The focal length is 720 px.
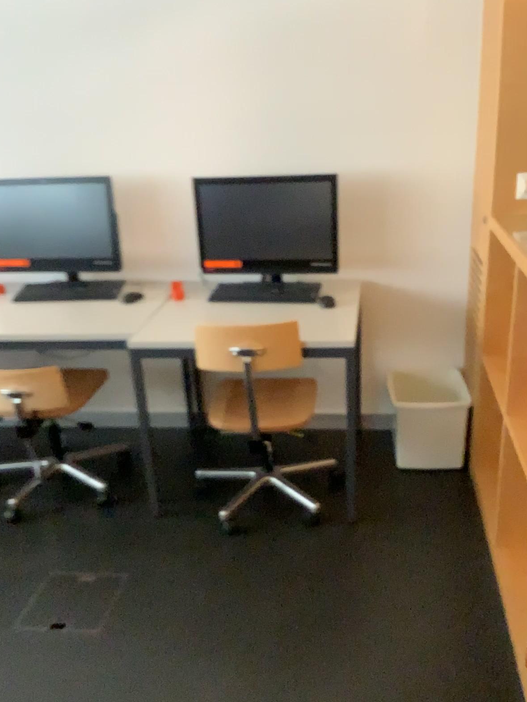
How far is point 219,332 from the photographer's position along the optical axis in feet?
8.17

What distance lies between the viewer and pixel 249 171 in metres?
3.12

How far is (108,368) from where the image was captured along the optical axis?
3063 mm

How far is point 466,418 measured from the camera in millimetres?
2985

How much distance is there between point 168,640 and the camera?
2.15 m

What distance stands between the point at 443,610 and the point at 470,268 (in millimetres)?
1342

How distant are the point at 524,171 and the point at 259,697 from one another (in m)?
1.86

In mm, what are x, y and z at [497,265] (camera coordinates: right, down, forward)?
(842, -310, 2598)

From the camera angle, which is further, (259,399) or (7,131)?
(7,131)

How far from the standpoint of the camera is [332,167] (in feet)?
10.1

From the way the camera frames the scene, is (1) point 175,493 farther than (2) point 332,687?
Yes

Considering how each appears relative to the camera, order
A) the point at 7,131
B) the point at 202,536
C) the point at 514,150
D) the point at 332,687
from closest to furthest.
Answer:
the point at 332,687, the point at 514,150, the point at 202,536, the point at 7,131

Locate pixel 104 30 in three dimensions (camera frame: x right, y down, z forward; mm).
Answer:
(-643, -1302, 2999)

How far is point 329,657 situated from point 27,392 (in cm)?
151

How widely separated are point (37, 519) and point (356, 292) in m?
1.53

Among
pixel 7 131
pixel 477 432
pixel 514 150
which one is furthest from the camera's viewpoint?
pixel 7 131

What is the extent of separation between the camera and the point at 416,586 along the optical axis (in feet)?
7.55

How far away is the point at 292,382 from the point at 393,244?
0.79 metres

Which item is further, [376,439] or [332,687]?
[376,439]

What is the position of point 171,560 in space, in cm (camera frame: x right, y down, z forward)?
(-32, 74, 253)

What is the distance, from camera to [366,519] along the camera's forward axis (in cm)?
271

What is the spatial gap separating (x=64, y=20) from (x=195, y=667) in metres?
2.52

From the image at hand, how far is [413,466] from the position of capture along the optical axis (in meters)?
3.01
